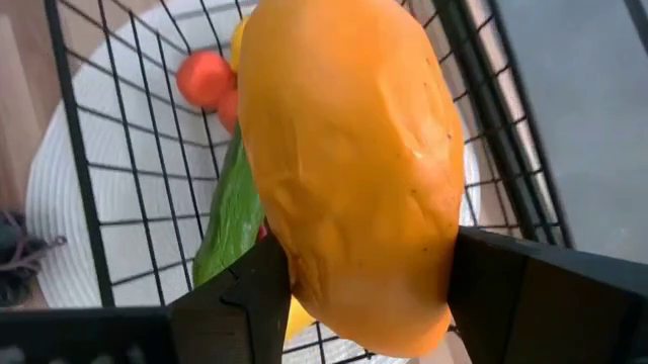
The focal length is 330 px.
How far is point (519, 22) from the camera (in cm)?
31.1
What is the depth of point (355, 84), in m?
0.074
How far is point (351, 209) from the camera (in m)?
0.080
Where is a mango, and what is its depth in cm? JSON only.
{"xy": [348, 161], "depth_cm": 7.7}
